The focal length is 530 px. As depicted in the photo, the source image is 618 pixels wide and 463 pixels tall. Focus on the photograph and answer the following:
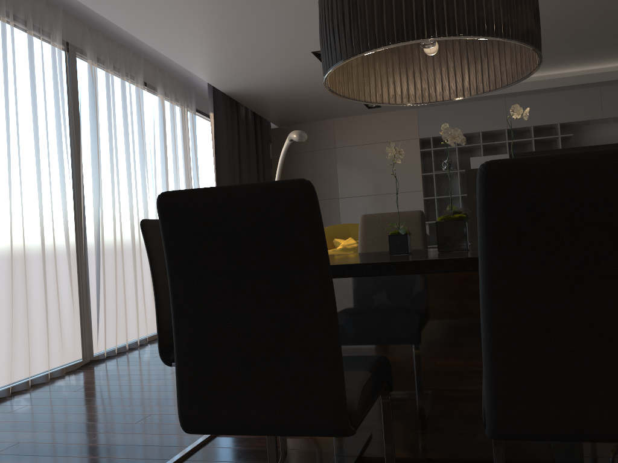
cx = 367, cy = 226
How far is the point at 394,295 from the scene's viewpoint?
1.96 m

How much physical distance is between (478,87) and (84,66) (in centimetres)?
347

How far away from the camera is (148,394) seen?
311 cm

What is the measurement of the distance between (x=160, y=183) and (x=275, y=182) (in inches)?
180

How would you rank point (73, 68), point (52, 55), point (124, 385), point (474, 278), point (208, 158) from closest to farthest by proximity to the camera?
1. point (474, 278)
2. point (124, 385)
3. point (52, 55)
4. point (73, 68)
5. point (208, 158)

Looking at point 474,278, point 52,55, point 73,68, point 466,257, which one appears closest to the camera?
point 466,257

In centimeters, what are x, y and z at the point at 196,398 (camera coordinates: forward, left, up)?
(120, 39, -39)

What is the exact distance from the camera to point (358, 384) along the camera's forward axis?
50.0 inches

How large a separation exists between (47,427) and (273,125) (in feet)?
19.2

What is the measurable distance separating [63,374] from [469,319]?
10.4ft

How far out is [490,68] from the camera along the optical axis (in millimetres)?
1942

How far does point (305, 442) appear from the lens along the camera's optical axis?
86.6 inches

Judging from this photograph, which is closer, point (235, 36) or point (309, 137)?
point (235, 36)

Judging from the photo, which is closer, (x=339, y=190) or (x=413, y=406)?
(x=413, y=406)

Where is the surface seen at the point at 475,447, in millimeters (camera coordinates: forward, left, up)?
(1897, -384, -790)

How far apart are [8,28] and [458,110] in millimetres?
4948

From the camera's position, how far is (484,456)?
189 centimetres

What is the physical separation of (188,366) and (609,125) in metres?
6.87

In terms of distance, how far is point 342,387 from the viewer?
44.8 inches

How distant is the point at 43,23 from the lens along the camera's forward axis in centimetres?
381

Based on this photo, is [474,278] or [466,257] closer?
[466,257]

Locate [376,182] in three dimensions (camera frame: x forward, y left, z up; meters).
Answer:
(7.17, -0.13, 0.58)

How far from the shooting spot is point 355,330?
200 centimetres
